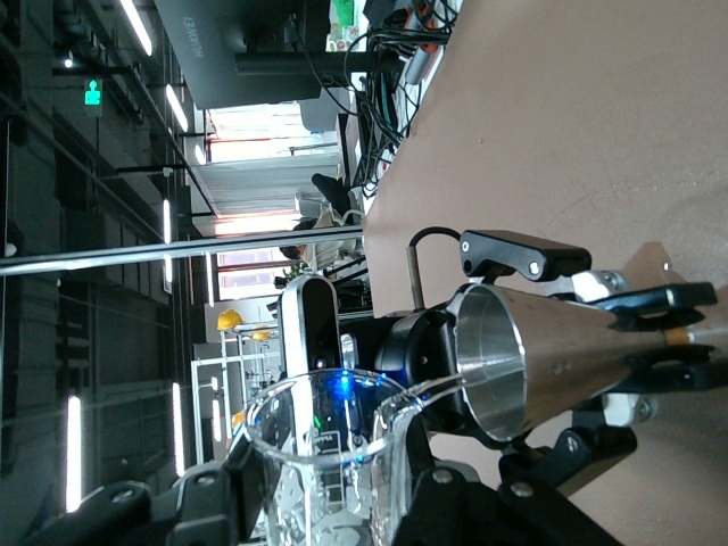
Assess if the spot at (536,408) is at a larger distance from the camera than the spot at (327,74). (Y/N)
Answer: N
At which pixel can you see the steel cup, and how far away, in inches?
Answer: (535,353), 4.9 in
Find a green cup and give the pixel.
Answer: I don't see any green cup in this image.
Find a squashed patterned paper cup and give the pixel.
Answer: This image doesn't seem to have a squashed patterned paper cup in it.
